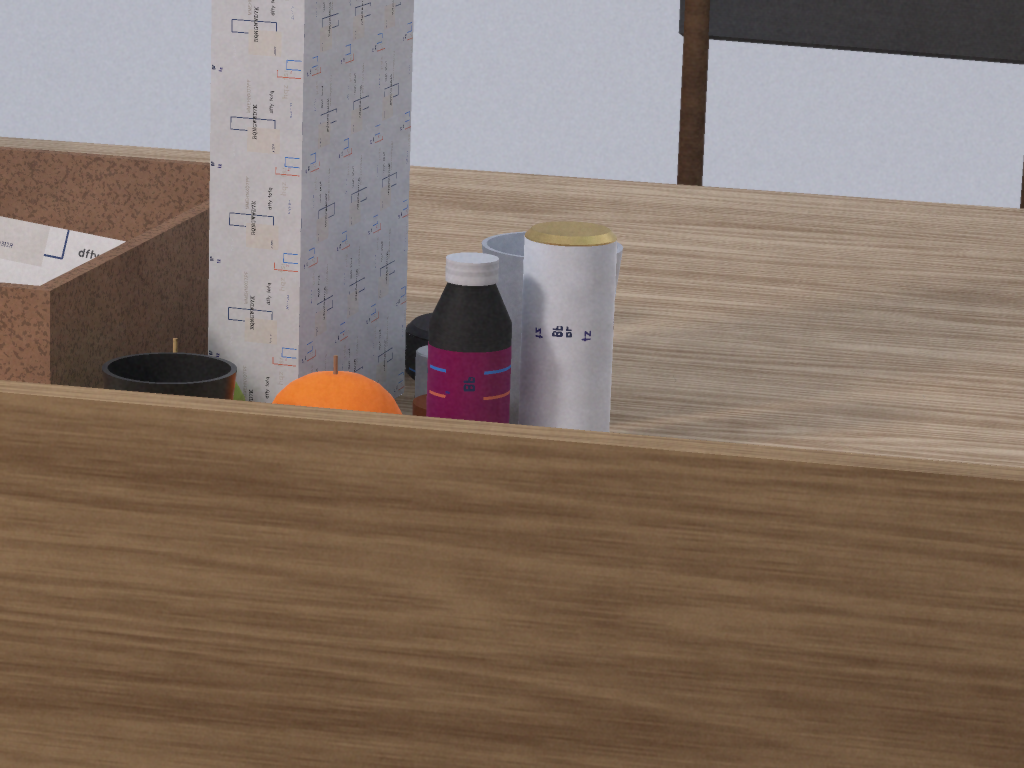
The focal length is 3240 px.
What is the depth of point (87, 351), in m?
1.777
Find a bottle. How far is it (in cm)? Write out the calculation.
Location: (470, 344)
Edge pixels: (429, 336), (511, 338)
Size in pixels = √((511 - 429)² + (338 - 336)²) = 82 px
Physical size ≈ 4.6 cm
Depth = focal length · physical size / size in pixels = 3240 · 4.6 / 82 = 181.8 cm
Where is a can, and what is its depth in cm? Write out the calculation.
Location: (567, 326)
Edge pixels: (522, 324), (613, 327)
Size in pixels = √((613 - 522)² + (327 - 324)²) = 91 px
Physical size ≈ 5.2 cm
Depth = focal length · physical size / size in pixels = 3240 · 5.2 / 91 = 185.1 cm
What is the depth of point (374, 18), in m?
1.891
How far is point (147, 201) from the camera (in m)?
2.111
